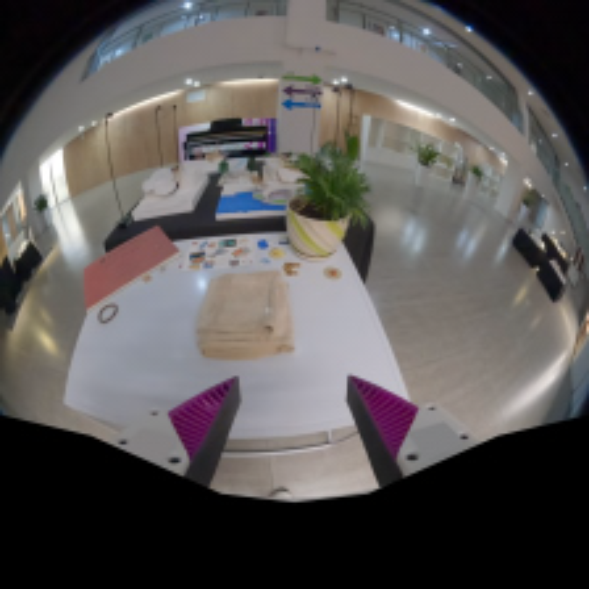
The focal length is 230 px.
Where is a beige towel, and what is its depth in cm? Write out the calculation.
Location: (243, 316)
Opposite edges: (197, 319), (291, 313)
Apparent size = √((291 − 197)² + (319 − 313)²) = 94 px
True size ≈ 21.1 cm
Depth = focal length × true size ÷ apparent size = 230 × 21.1 ÷ 94 = 51.6 cm
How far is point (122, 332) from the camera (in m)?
0.444
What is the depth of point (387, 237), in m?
2.365
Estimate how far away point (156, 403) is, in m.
0.347
